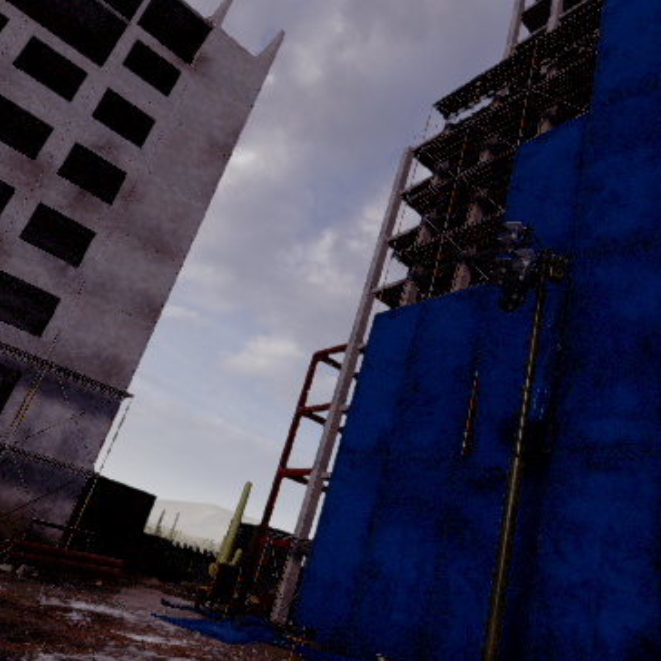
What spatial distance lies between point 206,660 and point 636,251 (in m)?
18.5

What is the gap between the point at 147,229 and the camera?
3317 cm

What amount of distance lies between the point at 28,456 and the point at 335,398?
51.2 ft

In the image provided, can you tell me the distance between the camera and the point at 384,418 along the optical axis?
27.0m

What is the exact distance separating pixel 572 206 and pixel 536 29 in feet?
105

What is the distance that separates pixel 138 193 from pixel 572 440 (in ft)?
85.6

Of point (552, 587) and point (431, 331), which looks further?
point (431, 331)

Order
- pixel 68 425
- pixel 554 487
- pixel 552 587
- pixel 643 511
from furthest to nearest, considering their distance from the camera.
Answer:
pixel 68 425, pixel 554 487, pixel 552 587, pixel 643 511

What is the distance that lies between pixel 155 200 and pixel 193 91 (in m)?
7.92

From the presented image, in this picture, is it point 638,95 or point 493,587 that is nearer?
point 493,587

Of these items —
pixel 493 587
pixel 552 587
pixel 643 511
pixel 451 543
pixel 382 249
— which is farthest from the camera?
pixel 382 249

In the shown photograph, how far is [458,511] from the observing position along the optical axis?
69.3 feet

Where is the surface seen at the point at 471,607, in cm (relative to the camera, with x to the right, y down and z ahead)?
(476, 920, 1889)

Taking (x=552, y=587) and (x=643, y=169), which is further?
(x=643, y=169)

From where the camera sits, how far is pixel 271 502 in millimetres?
35080

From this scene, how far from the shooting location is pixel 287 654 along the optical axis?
18740mm

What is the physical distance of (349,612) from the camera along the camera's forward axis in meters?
23.1

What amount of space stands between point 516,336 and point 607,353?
390cm

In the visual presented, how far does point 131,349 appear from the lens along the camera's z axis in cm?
3150

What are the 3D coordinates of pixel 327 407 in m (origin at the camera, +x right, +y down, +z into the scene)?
(0.03, 4.60, 34.59)

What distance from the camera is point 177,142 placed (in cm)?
3518

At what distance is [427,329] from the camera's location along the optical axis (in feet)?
90.1

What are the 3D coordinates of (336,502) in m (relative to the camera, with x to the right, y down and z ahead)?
(0.44, 7.96, 26.91)
